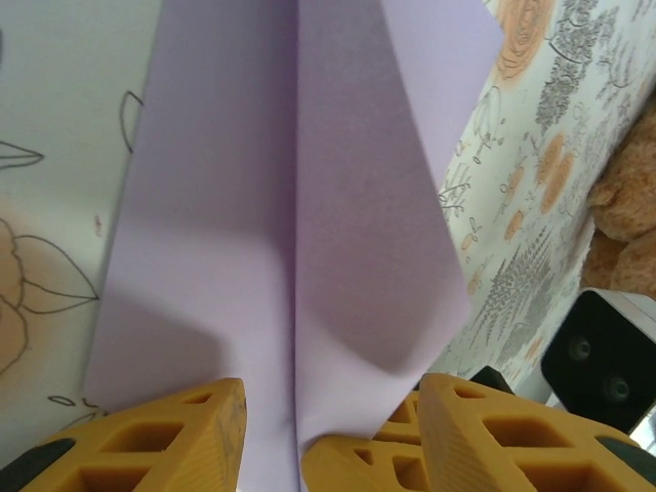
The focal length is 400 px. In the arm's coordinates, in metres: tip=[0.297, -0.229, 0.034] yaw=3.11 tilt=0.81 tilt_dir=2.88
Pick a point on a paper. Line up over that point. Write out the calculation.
Paper: pixel (201, 294)
Going straight down, the gripper lands at: (269, 344)
Error right in the picture ≈ -0.015 m
Error up in the picture ≈ 0.027 m
Picture right, in the arm's axes = (cos(yaw), sin(yaw)) = (cos(3.11), sin(3.11)) = (-1.000, 0.032)
Picture up, in the arm's axes = (-sin(yaw), cos(yaw)) = (-0.032, -1.000)
Move = error right * picture right + error up * picture up = -0.015 * (-1.000, 0.032) + 0.027 * (-0.032, -1.000) = (0.014, -0.027) m
Goal = tip + move = (0.297, -0.229) + (0.014, -0.027) = (0.311, -0.256) m
Length of the move = sqrt(0.014^2 + (-0.027)^2) = 0.030 m
Already lined up (within 0.02 m)? 0.030 >= 0.02, so no
